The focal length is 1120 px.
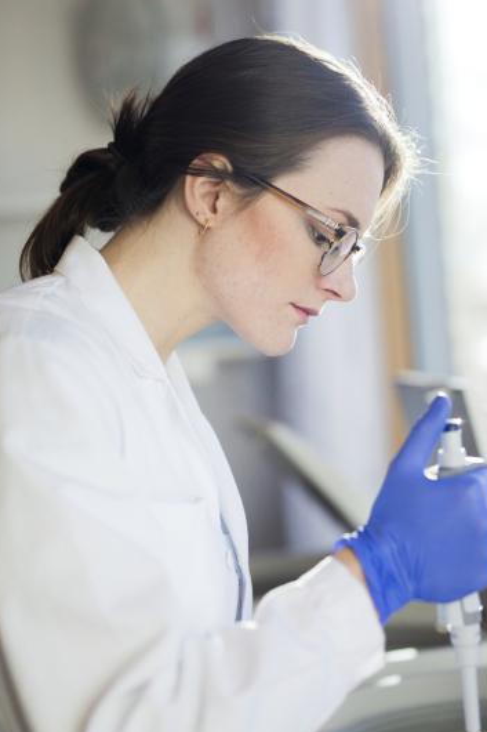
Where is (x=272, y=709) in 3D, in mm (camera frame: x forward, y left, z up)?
(903, -23, -276)

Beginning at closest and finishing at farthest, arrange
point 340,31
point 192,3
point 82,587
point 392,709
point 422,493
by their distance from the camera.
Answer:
point 82,587 < point 422,493 < point 392,709 < point 340,31 < point 192,3

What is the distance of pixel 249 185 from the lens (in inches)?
49.0

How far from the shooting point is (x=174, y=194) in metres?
1.30

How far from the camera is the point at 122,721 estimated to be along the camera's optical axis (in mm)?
861

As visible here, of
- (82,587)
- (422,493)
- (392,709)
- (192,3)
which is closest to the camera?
(82,587)

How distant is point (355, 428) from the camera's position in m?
3.34

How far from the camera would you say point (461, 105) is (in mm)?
3060

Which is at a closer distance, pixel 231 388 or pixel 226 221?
pixel 226 221

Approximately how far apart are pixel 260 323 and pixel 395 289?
2.13 m

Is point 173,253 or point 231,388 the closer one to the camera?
point 173,253

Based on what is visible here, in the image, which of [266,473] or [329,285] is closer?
[329,285]

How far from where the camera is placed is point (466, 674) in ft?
3.56

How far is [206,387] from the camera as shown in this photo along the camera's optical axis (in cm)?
394

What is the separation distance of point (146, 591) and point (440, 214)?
2.59m

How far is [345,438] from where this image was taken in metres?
3.35

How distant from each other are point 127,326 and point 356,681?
1.52ft

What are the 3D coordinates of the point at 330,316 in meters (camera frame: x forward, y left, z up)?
(3.29, -0.26, 0.14)

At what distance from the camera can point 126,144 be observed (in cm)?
139

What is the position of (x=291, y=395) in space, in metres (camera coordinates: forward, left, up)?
(3.59, -0.15, -0.09)

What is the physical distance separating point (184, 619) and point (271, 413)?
3026 millimetres

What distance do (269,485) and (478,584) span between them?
2978 millimetres

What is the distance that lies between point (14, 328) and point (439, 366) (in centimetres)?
245
